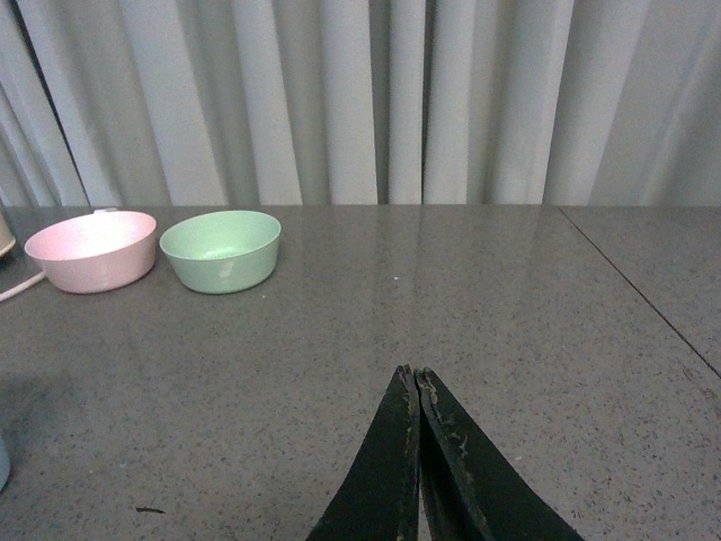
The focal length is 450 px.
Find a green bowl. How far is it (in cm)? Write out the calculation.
Pixel: (219, 264)
Opposite edges: (165, 252), (276, 252)
Size in the image = 276 - 165 = 111 px
Real size: about 10.9 cm
Depth = focal length * real size / size in the image = 450 * 10.9 / 111 = 44.2 cm
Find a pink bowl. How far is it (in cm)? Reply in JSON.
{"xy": [81, 262], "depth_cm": 40.9}
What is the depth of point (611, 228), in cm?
56.1
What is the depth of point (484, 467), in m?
0.067
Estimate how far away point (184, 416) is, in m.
0.303
